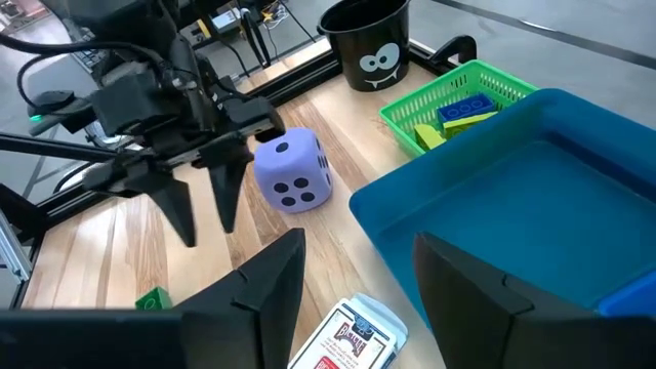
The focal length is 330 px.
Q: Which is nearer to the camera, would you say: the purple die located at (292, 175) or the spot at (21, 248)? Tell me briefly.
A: The purple die located at (292, 175) is closer to the camera.
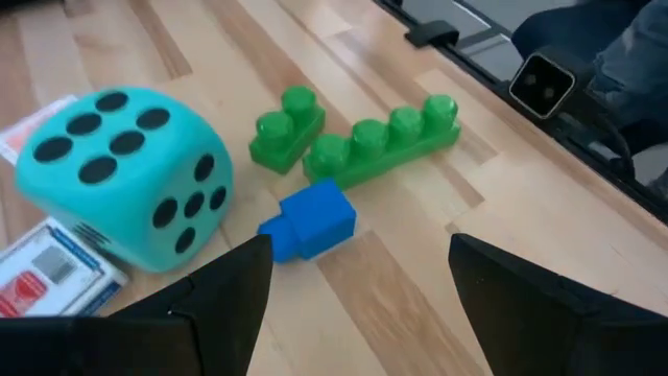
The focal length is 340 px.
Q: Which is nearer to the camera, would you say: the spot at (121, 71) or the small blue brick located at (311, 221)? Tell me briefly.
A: The small blue brick located at (311, 221) is closer to the camera.
